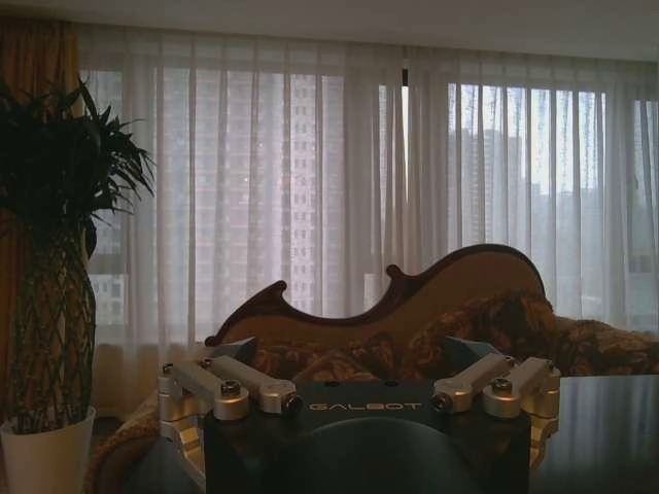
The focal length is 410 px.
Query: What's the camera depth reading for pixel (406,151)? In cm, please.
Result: roughly 268 centimeters
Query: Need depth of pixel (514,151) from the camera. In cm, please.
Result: roughly 278 centimeters
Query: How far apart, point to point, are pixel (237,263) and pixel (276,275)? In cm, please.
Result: roughly 25 centimeters
